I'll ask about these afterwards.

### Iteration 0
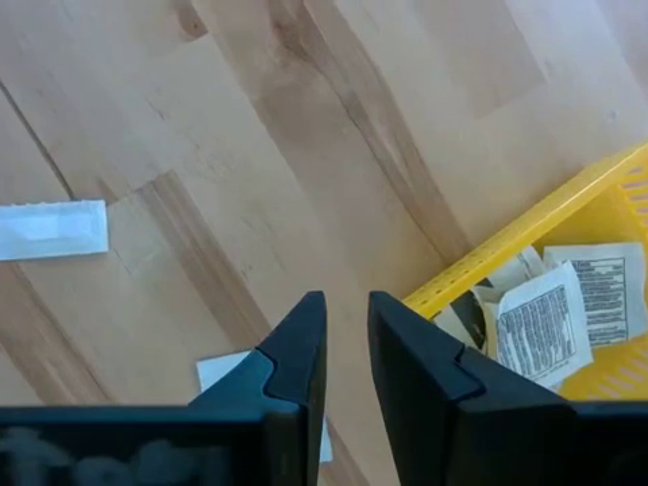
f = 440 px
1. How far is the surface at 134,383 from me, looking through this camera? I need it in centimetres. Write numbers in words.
nineteen centimetres
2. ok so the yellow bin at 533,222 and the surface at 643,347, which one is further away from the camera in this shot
the surface at 643,347
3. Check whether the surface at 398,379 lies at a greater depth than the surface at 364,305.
nope
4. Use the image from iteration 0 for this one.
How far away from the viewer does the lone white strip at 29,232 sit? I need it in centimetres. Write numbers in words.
eighteen centimetres

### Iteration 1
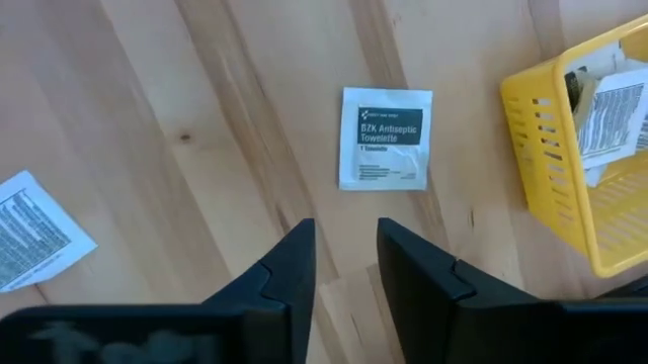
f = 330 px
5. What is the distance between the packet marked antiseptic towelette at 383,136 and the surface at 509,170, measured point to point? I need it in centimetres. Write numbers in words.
nine centimetres

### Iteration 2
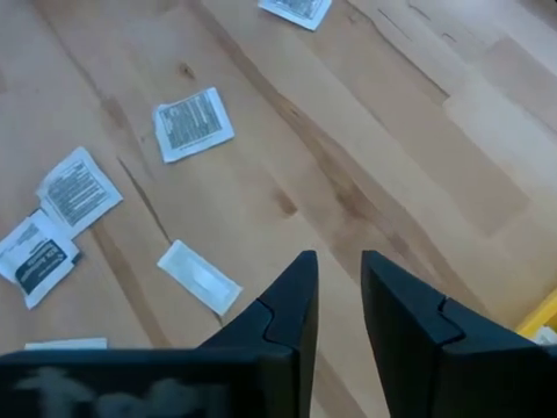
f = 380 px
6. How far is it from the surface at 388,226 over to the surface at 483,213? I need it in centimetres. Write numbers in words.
seven centimetres
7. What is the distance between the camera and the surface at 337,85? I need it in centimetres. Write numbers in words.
twenty-nine centimetres
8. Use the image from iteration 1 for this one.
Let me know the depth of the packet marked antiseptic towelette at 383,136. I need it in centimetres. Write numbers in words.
eighteen centimetres

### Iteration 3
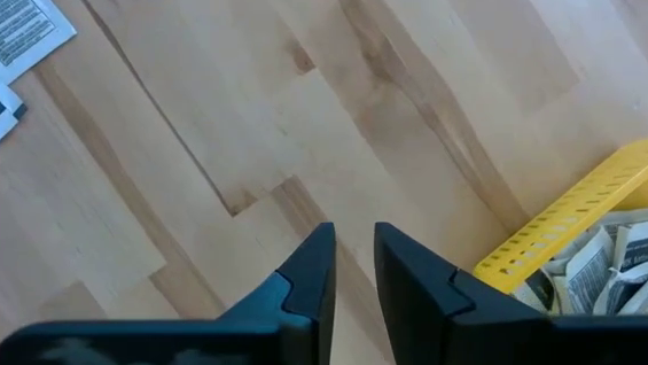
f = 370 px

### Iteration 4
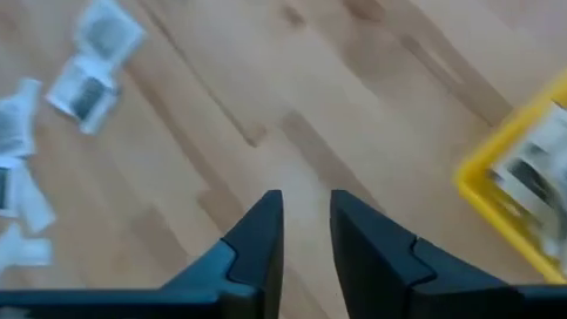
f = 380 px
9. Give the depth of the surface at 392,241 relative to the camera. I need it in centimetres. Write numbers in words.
eight centimetres
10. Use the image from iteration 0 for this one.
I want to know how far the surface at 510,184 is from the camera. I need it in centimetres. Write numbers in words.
twenty-one centimetres
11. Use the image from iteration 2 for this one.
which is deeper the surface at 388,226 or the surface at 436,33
the surface at 436,33

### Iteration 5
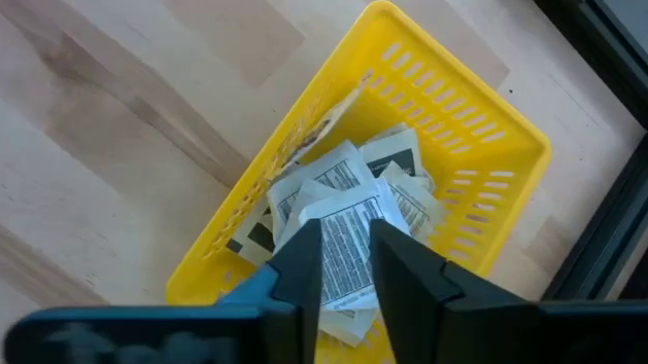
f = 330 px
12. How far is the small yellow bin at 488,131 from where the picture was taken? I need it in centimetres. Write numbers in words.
seventeen centimetres
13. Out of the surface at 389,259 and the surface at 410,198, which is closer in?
the surface at 389,259
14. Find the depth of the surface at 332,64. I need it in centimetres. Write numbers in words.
fourteen centimetres
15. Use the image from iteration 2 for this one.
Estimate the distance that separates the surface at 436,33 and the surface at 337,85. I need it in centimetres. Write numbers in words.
nine centimetres
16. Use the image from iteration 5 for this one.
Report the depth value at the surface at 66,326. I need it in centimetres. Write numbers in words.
three centimetres
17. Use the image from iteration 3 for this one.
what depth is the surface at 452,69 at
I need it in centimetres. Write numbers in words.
twenty-two centimetres
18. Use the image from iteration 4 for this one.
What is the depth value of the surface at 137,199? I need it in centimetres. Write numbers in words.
thirty centimetres
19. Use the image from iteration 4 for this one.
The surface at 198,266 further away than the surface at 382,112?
nope
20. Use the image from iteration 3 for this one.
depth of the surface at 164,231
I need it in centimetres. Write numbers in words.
twenty-one centimetres
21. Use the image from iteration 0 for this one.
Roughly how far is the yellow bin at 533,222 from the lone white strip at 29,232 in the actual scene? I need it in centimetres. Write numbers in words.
twenty centimetres
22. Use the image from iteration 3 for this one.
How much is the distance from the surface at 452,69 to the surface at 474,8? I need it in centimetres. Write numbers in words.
four centimetres
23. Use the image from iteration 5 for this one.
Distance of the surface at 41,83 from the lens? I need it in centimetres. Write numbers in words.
sixteen centimetres
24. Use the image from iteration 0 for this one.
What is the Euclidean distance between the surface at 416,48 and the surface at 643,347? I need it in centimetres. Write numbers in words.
eighteen centimetres
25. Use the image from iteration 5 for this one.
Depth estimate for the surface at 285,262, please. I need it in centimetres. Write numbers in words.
eight centimetres
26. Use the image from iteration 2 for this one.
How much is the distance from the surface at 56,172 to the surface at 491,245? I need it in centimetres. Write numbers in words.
thirty-two centimetres
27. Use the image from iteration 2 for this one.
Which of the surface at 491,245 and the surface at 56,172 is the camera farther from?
the surface at 56,172
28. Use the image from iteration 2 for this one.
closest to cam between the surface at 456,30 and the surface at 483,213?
the surface at 483,213
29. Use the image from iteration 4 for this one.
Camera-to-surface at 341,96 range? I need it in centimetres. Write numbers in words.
twenty-six centimetres
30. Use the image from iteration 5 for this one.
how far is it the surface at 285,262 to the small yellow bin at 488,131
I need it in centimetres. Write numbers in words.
fourteen centimetres
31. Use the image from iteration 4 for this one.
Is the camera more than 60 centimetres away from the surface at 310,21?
nope
